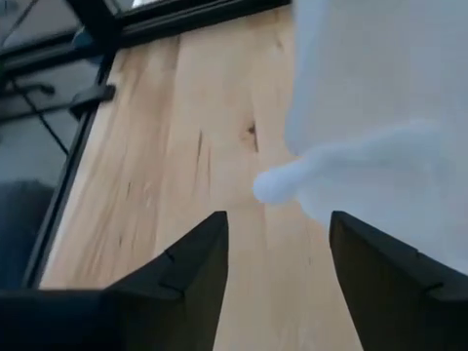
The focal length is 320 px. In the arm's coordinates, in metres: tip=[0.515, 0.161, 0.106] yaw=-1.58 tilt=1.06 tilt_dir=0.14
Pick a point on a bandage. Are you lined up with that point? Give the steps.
Bandage: at (429, 136)
Going straight down, the gripper lands at: (316, 311)
Offset right in the image: about 0.101 m
Offset up in the image: about 0.118 m
Image right, in the arm's axes = (cos(yaw), sin(yaw)) = (cos(-1.58), sin(-1.58)) = (-0.009, -1.000)
Image up, in the arm's axes = (-sin(yaw), cos(yaw)) = (1.000, -0.009)
Move = offset right * image right + offset up * image up = 0.101 * (-0.009, -1.000) + 0.118 * (1.000, -0.009) = (0.117, -0.102) m
New position = tip + move = (0.515, 0.161) + (0.117, -0.102) = (0.632, 0.059) m
Distance to move = sqrt(0.117^2 + (-0.102)^2) = 0.155 m
Lined up (within 0.02 m)? 0.155 >= 0.02, so no
